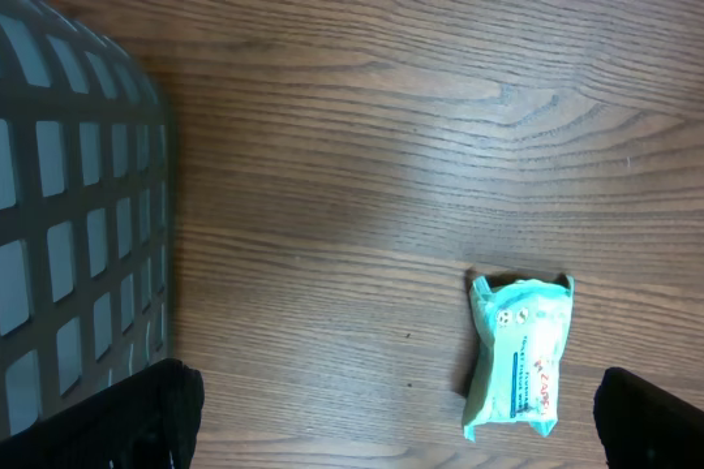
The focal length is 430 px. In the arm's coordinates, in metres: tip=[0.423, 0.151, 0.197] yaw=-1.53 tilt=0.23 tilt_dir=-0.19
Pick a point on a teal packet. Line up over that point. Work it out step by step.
Teal packet: at (520, 310)
Spot straight below the gripper: (377, 217)
Gap right in the picture ≈ 0.097 m
Gap up in the picture ≈ -0.059 m
Picture right, in the arm's axes = (cos(yaw), sin(yaw)) = (cos(-1.53), sin(-1.53)) = (0.041, -0.999)
Picture up, in the arm's axes = (-sin(yaw), cos(yaw)) = (0.999, 0.041)
Move = gap right × picture right + gap up × picture up = 0.097 × (0.041, -0.999) + (-0.059) × (0.999, 0.041) = (-0.055, -0.099) m
Target = tip + move = (0.423, 0.151) + (-0.055, -0.099) = (0.368, 0.052) m
Distance to move = √((-0.055)² + (-0.099)²) = 0.113 m
Lined up before moving (within 0.02 m)? 0.113 ≥ 0.02, so no
